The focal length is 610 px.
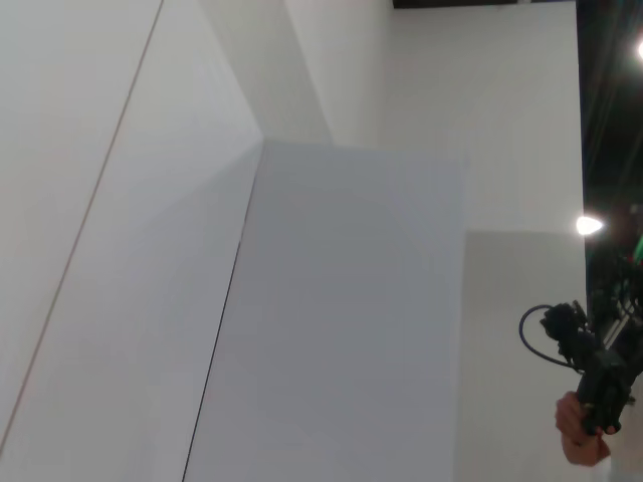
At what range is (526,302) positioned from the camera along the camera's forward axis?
6.324ft

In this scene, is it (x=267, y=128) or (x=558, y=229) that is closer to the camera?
(x=267, y=128)

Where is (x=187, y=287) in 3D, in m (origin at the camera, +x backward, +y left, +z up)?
(-0.908, 0.189, -0.064)

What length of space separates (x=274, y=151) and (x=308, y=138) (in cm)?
35.4

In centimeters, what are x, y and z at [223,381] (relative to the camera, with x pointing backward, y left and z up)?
(-97.2, 14.5, -21.7)

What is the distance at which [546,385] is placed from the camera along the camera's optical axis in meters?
1.804

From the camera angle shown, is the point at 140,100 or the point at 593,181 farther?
the point at 593,181

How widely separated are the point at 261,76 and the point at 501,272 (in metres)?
1.135

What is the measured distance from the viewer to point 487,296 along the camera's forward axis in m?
1.958

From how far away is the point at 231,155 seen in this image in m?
1.040

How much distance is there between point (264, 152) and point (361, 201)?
0.217 metres

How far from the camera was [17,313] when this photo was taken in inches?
23.06

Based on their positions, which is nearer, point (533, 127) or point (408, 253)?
point (408, 253)

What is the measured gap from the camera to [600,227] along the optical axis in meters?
4.707

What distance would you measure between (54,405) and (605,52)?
368.4cm

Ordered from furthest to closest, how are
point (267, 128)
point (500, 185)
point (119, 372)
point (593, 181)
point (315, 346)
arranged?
point (593, 181) > point (500, 185) > point (267, 128) > point (315, 346) > point (119, 372)

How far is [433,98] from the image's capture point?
2.367m

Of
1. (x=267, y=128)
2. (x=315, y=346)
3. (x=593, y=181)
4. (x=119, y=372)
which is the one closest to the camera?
(x=119, y=372)

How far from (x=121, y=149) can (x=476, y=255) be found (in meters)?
1.511

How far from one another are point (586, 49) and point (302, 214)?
3145 mm

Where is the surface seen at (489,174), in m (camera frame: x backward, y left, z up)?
(-2.157, -0.613, 0.247)

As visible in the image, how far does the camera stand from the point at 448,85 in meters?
2.380

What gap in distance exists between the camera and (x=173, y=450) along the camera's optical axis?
0.883 meters
